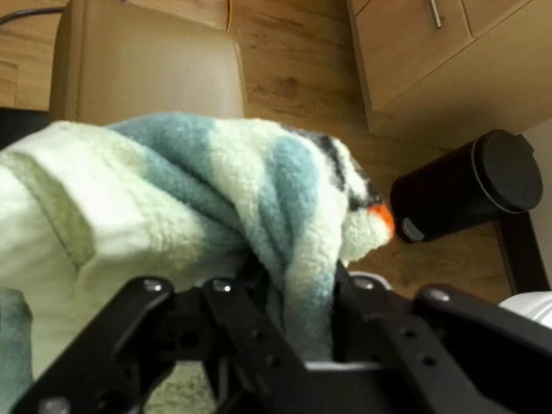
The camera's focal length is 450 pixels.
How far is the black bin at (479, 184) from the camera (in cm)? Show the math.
Real span ≈ 19.5 cm
Opposite edges: (452, 150), (475, 225)
Span in pixels = √((475 - 452)² + (225 - 150)²) = 78 px
Depth = focal length × real span / span in pixels = 450 × 19.5 / 78 = 112.5 cm
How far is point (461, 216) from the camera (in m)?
1.134
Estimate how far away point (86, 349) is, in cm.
9.9
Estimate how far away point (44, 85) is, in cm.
93.8
